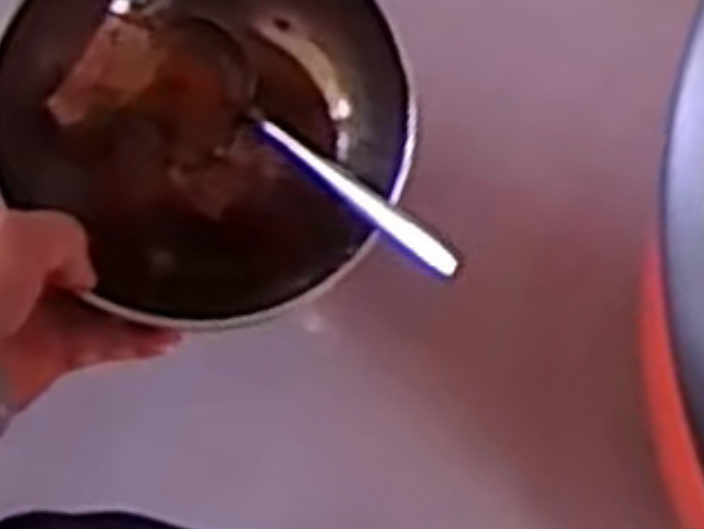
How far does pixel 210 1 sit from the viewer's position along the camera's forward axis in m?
0.685

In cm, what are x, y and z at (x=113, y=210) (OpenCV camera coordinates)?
(-9.5, -2.2, 66.8)

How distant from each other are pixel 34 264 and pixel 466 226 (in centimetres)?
20.4

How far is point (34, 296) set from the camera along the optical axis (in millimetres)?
615

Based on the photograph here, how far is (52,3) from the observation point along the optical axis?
66.4cm

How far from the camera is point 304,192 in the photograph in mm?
679

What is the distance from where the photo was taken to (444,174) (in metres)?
0.734

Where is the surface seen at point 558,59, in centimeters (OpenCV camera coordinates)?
(9.3, -9.2, 76.2)

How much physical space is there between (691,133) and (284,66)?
229mm

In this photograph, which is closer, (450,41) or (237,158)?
(237,158)

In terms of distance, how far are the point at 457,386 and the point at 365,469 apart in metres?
0.054

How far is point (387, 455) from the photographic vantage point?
0.739 meters

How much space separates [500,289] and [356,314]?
66mm

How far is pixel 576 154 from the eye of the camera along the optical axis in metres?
0.755

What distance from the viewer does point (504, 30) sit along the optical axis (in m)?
0.759

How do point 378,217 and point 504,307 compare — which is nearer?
point 378,217

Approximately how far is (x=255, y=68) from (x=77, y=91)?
0.074 metres

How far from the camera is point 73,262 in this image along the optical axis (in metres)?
0.631

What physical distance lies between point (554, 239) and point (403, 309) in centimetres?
7.4

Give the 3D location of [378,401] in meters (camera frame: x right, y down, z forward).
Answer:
(0.012, 0.059, 0.733)
